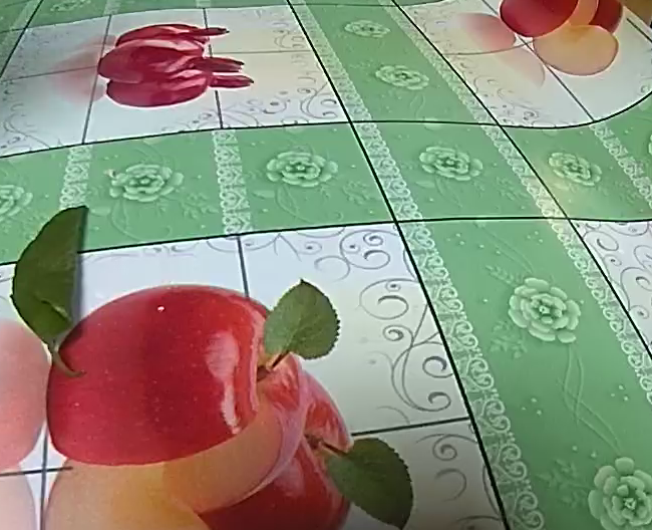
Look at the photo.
Question: In this image, which is closer: the point at (86, 105) or the point at (575, 0)?
Answer: the point at (86, 105)

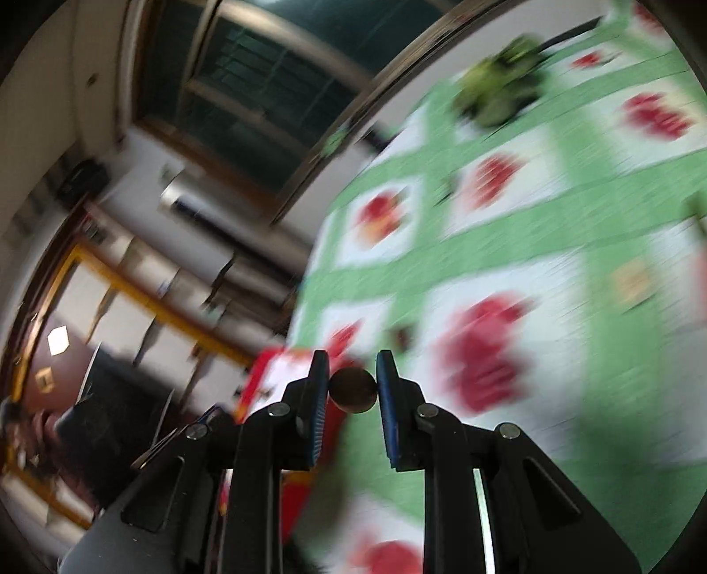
Question: In this image, which is closer: the point at (429, 398) or the point at (544, 383)?
Answer: the point at (544, 383)

